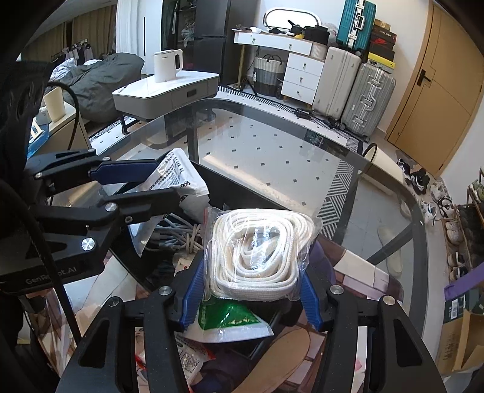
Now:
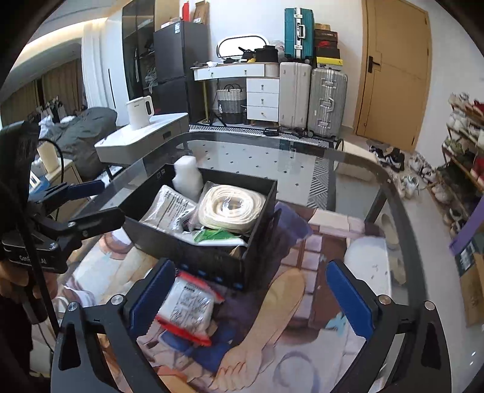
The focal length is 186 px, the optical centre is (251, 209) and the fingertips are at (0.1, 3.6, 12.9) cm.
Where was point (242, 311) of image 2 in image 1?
[234, 366]
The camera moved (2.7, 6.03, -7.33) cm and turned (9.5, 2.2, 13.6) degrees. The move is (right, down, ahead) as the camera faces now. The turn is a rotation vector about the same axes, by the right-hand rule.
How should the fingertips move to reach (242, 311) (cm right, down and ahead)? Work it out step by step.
Same point in image 1: (234, 366)
Lens distortion: too large to triangulate
Depth by eye ~ 17.5 cm
Right of the camera ~ -1.0 cm
Down from the camera ~ 10.8 cm
Offset = (right, down, depth) - fingertips = (-1.0, 10.8, 17.5) - (0.1, 3.6, 12.9) = (-1.1, 7.2, 4.6) cm
If I closed now, would that point be between the fingertips? no
